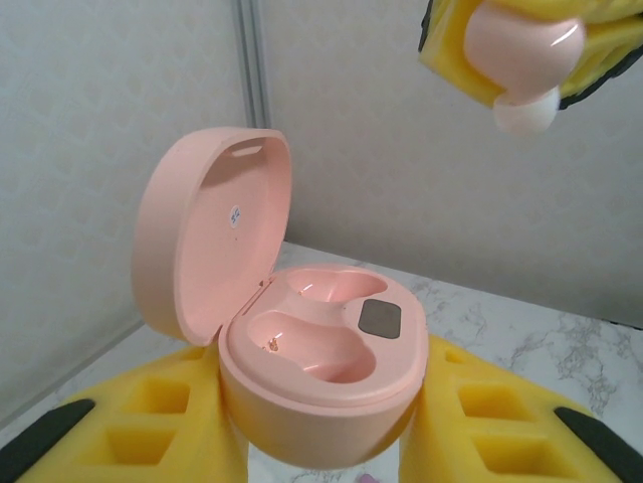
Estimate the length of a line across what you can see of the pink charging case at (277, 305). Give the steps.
Real size: about 5.9 cm
Edges: (160, 162), (390, 443)
Size in the image = sqrt((390 - 160)^2 + (443 - 162)^2) = 363 px
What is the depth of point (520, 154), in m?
0.59
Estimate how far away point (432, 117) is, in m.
0.63
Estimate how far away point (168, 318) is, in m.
0.06
